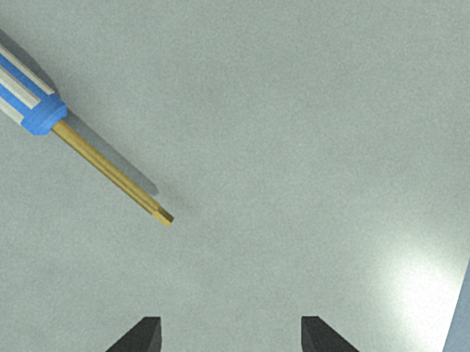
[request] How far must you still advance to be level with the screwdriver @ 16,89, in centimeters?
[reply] 6.0
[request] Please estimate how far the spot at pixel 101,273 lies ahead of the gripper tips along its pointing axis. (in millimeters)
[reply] 100
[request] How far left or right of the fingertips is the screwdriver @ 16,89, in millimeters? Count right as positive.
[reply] -87
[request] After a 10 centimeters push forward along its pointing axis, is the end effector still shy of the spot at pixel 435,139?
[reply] No
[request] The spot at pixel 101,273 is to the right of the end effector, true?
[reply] No
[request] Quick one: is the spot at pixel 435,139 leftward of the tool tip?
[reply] No
